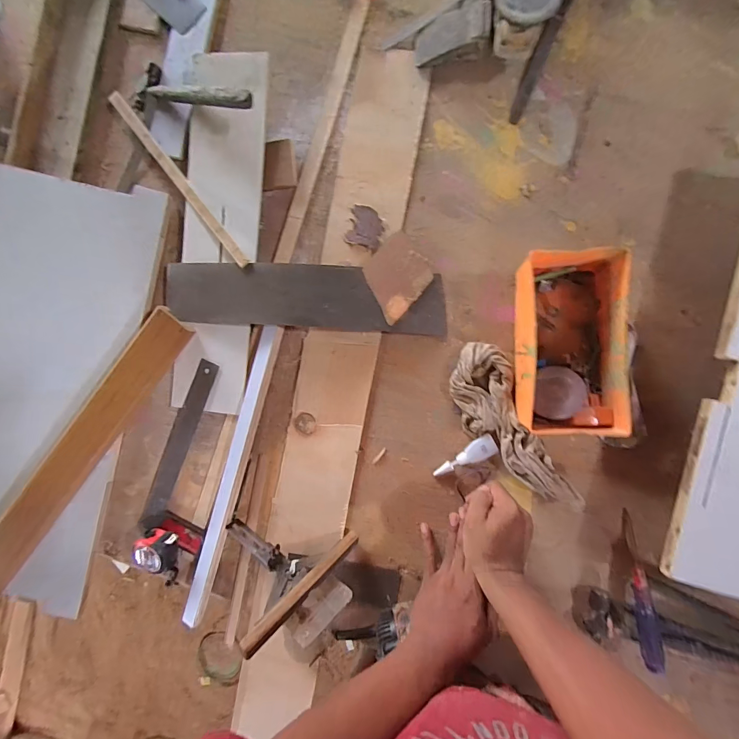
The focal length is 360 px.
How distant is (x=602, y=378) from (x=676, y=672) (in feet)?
1.43

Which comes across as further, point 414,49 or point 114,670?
point 114,670

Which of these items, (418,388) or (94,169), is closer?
(418,388)

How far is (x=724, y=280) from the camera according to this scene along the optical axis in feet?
1.60

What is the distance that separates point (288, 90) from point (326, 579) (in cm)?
76.5

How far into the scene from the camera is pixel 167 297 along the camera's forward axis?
0.62 metres

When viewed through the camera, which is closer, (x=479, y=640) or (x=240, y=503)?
(x=479, y=640)

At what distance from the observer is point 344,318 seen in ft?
1.88

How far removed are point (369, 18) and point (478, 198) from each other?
340 millimetres

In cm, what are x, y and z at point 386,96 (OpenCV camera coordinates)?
(2.7, -43.1, 57.2)

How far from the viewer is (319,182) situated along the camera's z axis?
1.932 feet

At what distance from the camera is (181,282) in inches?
23.66

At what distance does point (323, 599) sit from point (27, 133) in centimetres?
90.0

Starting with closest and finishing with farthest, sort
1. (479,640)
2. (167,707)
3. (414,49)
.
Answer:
(479,640)
(414,49)
(167,707)

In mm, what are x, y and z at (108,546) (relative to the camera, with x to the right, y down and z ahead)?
(-456, 309, 633)

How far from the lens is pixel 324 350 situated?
58.0cm

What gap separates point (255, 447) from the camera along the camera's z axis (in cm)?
58.9

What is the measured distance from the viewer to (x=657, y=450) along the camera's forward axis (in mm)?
513

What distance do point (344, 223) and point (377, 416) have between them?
1.019 ft

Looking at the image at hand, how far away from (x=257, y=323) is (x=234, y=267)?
3.72 inches

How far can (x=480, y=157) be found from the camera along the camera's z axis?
56.0 centimetres

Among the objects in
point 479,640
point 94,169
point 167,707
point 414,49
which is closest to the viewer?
point 479,640

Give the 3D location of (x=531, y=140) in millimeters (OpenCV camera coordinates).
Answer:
(244, -347, 548)
